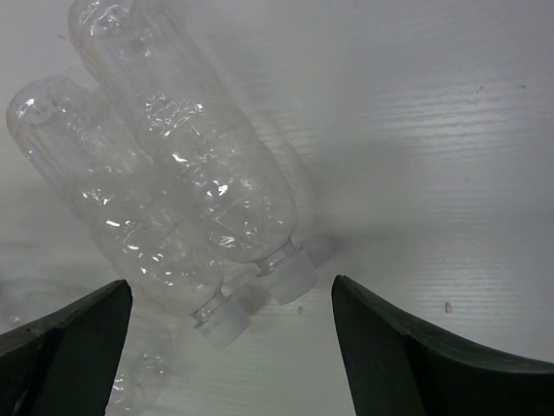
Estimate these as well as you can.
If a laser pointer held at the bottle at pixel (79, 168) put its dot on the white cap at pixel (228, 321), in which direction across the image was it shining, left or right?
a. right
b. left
a
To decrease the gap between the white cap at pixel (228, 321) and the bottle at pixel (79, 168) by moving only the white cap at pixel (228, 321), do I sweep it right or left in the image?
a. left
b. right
a
